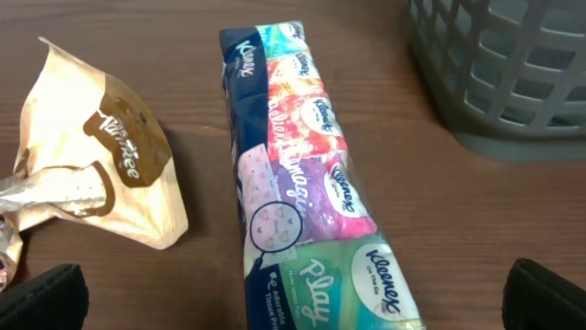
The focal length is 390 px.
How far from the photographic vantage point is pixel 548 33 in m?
0.202

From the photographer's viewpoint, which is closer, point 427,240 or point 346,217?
point 346,217

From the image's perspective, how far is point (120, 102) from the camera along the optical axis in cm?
23.8

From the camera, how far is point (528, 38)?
0.209m

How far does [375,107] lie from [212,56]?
0.181 metres

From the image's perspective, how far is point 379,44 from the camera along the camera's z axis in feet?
1.347

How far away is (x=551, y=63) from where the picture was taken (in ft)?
0.734

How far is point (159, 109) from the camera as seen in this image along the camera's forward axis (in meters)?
0.345

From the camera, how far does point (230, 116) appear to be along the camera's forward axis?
0.847 ft

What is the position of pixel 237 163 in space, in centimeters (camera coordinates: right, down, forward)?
(-3.3, -0.1, 22.8)

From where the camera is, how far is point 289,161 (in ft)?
0.707

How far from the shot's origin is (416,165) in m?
0.298

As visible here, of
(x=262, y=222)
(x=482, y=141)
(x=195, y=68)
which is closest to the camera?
(x=262, y=222)

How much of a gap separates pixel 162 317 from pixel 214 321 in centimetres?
3.1

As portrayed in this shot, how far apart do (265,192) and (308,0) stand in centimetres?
36.0

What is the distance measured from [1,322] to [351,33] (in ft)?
1.367

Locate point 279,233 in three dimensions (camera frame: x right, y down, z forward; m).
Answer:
(-0.007, 0.033, 0.188)

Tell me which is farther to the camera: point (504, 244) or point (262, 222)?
point (504, 244)

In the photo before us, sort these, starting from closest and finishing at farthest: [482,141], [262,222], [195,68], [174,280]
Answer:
[262,222] < [174,280] < [482,141] < [195,68]

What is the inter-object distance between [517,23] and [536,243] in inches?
5.45

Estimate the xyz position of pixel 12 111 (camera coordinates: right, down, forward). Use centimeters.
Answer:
(-26.8, -5.1, 34.6)

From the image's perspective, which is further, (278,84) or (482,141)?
(482,141)

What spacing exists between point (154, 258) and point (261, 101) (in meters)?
0.124
